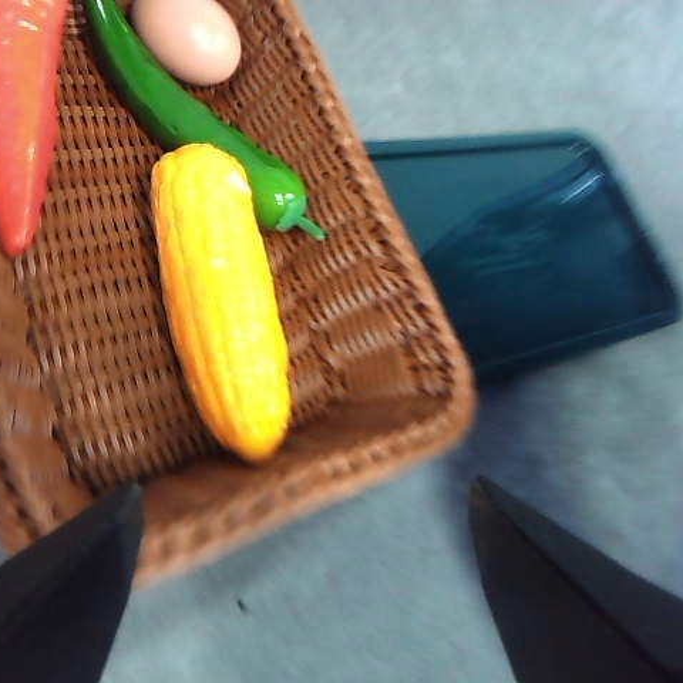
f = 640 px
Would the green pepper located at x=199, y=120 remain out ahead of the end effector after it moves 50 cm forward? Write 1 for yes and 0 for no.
0
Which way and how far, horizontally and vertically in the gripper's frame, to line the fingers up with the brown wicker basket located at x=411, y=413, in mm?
It's 44 mm right and 56 mm down in the gripper's frame.
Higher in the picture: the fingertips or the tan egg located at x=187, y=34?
The tan egg located at x=187, y=34 is higher in the picture.
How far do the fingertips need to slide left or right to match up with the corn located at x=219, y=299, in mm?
37 mm left, more or less.
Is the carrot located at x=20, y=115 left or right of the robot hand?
I'm going with left.
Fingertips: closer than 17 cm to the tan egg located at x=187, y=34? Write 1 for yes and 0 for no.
0
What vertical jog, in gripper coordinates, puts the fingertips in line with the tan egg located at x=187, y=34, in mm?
For the arm to point straight at the tan egg located at x=187, y=34, its up/down shift in the gripper's frame is 102 mm up.
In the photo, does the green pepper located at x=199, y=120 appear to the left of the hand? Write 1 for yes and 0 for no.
1
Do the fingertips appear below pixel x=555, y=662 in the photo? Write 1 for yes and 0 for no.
0.
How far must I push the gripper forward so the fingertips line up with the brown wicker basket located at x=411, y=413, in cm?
14.7 cm or so.
